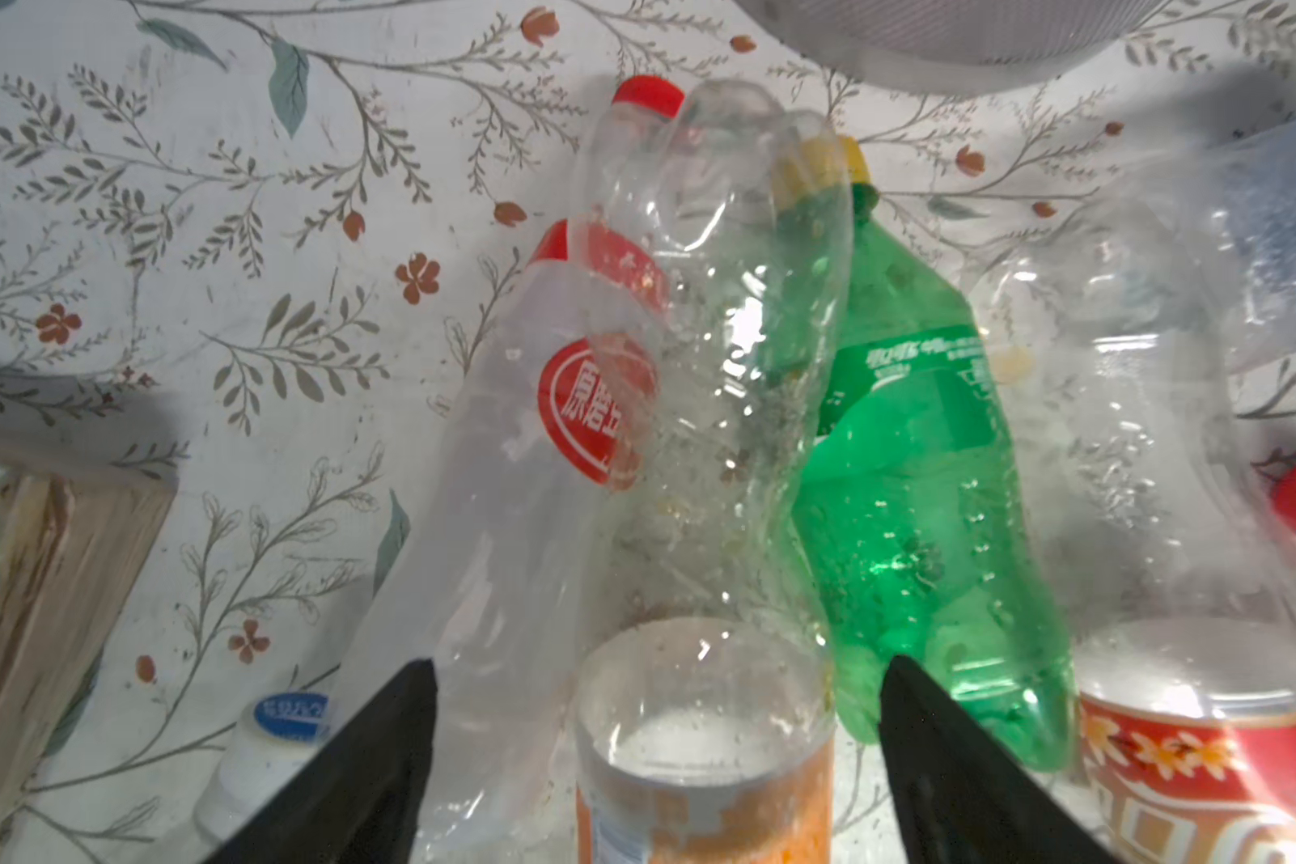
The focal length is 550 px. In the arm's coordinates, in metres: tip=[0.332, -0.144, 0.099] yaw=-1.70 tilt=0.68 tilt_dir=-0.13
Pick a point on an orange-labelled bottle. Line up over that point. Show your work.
Orange-labelled bottle: at (705, 776)
Going straight down, the gripper lands at: (649, 604)
Offset right in the picture ≈ 0.010 m
Offset up in the picture ≈ -0.018 m
Picture right, in the arm's axes = (cos(yaw), sin(yaw)) = (cos(-1.70), sin(-1.70)) = (-0.129, -0.992)
Picture up, in the arm's axes = (-sin(yaw), cos(yaw)) = (0.992, -0.129)
Move = offset right × picture right + offset up × picture up = 0.010 × (-0.129, -0.992) + (-0.018) × (0.992, -0.129) = (-0.019, -0.008) m
New position = tip + move = (0.332, -0.144) + (-0.019, -0.008) = (0.313, -0.152) m
Distance to move = √((-0.019)² + (-0.008)²) = 0.021 m
Already lined up (within 0.02 m)? 0.021 ≥ 0.02, so no
